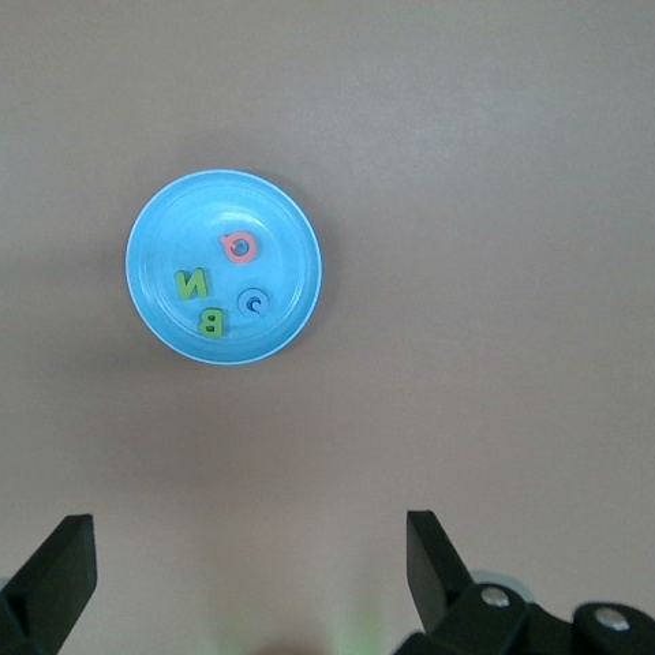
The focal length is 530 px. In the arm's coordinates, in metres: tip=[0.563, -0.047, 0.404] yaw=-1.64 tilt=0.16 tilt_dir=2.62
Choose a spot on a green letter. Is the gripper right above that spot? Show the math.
Green letter: at (195, 283)
Where the gripper would land: (297, 288)
Offset right in the picture ≈ -0.106 m
Offset up in the picture ≈ 0.008 m
Picture right, in the arm's axes = (cos(yaw), sin(yaw)) = (cos(-1.64), sin(-1.64)) = (-0.069, -0.998)
Picture up, in the arm's axes = (-sin(yaw), cos(yaw)) = (0.998, -0.069)
Move = offset right × picture right + offset up × picture up = -0.106 × (-0.069, -0.998) + 0.008 × (0.998, -0.069) = (0.015, 0.105) m
New position = tip + move = (0.563, -0.047) + (0.015, 0.105) = (0.578, 0.058) m
Length of the move = √(0.015² + 0.105²) = 0.106 m
Lined up (within 0.02 m)? 0.106 ≥ 0.02, so no
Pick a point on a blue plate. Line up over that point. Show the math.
Blue plate: at (223, 259)
Where the gripper would land: (297, 288)
Offset right in the picture ≈ -0.077 m
Offset up in the picture ≈ 0.031 m
Picture right, in the arm's axes = (cos(yaw), sin(yaw)) = (cos(-1.64), sin(-1.64)) = (-0.069, -0.998)
Picture up, in the arm's axes = (-sin(yaw), cos(yaw)) = (0.998, -0.069)
Move = offset right × picture right + offset up × picture up = -0.077 × (-0.069, -0.998) + 0.031 × (0.998, -0.069) = (0.036, 0.075) m
New position = tip + move = (0.563, -0.047) + (0.036, 0.075) = (0.599, 0.028) m
Length of the move = √(0.036² + 0.075²) = 0.083 m
Lined up before the move (within 0.02 m)? 0.083 ≥ 0.02, so no
